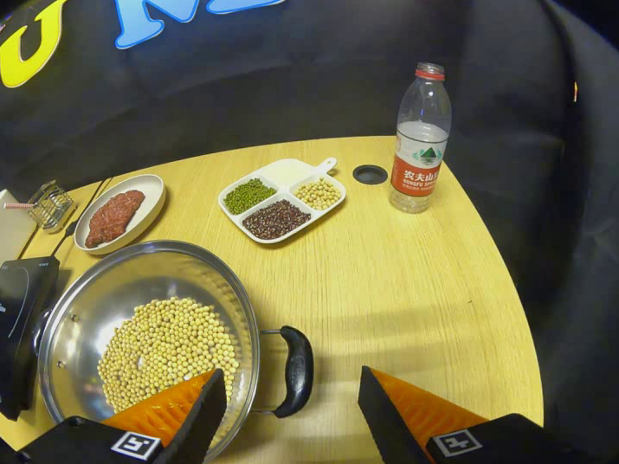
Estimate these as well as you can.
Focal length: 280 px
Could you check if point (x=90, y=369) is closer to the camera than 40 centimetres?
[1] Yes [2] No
[1] Yes
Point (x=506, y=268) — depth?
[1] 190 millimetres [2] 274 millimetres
[2] 274 millimetres
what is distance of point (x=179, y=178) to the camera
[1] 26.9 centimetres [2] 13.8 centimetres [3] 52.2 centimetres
[3] 52.2 centimetres
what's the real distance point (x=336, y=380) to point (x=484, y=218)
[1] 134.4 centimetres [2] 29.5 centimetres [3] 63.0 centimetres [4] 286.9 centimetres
[3] 63.0 centimetres
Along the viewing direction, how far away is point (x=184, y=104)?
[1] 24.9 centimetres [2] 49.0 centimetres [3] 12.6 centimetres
[2] 49.0 centimetres
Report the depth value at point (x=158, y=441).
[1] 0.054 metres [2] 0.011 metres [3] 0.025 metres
[1] 0.054 metres
